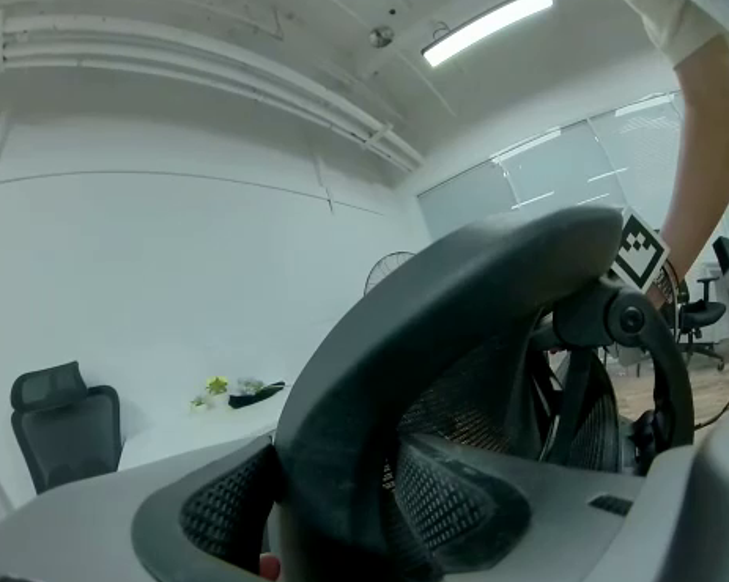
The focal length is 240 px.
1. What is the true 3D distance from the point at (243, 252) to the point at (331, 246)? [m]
approx. 0.88 metres
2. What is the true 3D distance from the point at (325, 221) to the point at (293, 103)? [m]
approx. 1.09 metres
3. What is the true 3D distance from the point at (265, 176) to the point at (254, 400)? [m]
approx. 1.77 metres
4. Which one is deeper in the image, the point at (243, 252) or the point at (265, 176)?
the point at (265, 176)
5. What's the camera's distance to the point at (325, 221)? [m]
approx. 2.24 metres
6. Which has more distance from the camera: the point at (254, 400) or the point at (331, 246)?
the point at (331, 246)
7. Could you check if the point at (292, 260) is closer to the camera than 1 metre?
no
